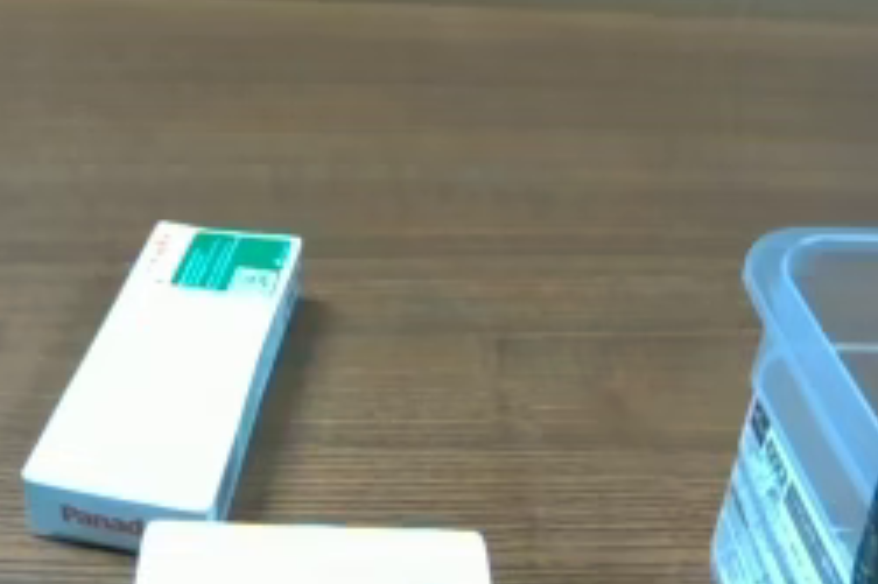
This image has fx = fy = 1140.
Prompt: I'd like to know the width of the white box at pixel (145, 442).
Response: 51 millimeters

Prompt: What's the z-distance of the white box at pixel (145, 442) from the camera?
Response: 300 millimeters

